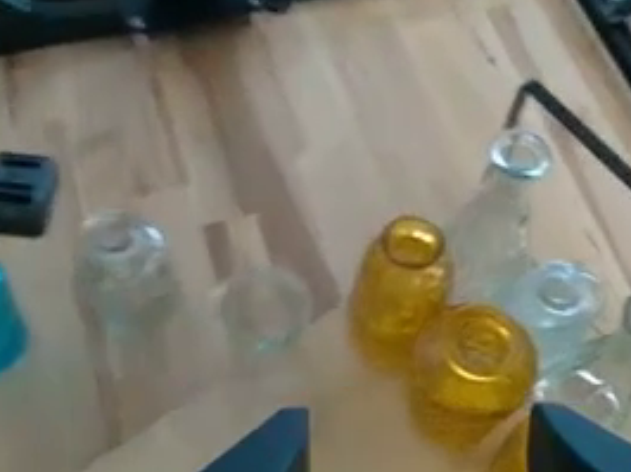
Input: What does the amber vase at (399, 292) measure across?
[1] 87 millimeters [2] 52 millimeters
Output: 2
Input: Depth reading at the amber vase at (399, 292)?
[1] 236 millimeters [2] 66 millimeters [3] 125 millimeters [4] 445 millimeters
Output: 4
